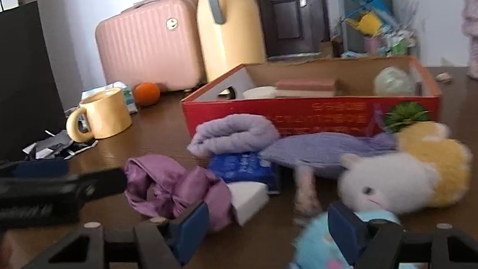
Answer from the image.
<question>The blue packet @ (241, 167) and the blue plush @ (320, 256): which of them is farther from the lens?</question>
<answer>The blue packet</answer>
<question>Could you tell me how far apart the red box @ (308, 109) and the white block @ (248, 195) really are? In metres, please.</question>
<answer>Approximately 0.132 metres</answer>
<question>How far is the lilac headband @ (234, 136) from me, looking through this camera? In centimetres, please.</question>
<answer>Approximately 33.2 centimetres</answer>
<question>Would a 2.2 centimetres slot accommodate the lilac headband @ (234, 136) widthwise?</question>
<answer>No</answer>
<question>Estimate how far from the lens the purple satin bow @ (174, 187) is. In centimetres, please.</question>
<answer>Approximately 27.4 centimetres</answer>
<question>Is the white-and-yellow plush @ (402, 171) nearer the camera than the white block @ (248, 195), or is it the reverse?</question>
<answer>The white-and-yellow plush</answer>
